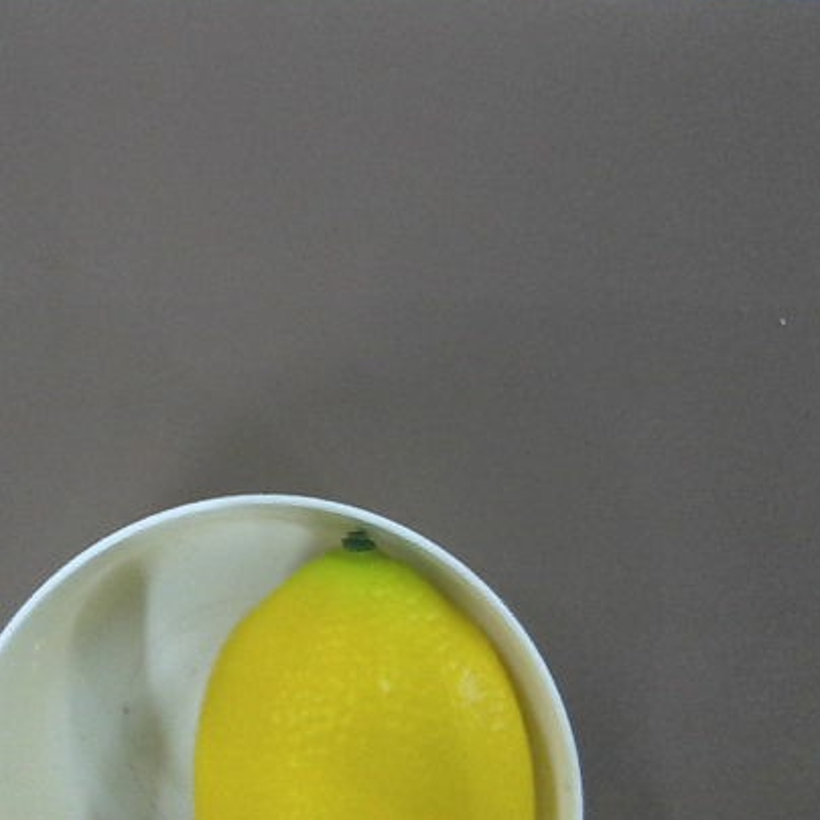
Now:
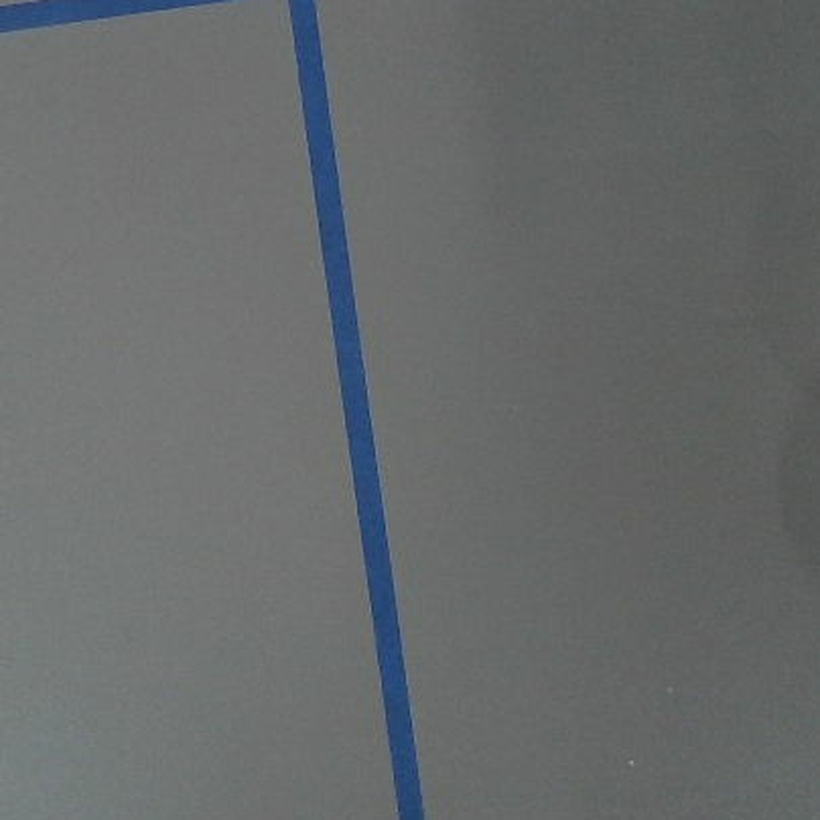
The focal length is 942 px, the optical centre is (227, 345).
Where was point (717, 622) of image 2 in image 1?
out of view
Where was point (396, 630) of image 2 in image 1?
out of view
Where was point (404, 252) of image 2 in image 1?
out of view
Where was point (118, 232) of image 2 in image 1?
out of view
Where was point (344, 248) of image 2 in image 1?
out of view
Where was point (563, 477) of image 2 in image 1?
out of view
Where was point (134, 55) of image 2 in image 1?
out of view
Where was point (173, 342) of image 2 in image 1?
out of view
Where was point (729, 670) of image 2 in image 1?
out of view
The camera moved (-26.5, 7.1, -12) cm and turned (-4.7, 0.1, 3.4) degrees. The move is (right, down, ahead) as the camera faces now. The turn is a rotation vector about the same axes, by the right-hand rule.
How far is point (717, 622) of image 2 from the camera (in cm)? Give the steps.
Same point in image 1: out of view, so can't triangulate
Depth ≈ 36.7 cm
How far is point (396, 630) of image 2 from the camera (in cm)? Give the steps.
Same point in image 1: out of view, so can't triangulate
Depth ≈ 36.7 cm
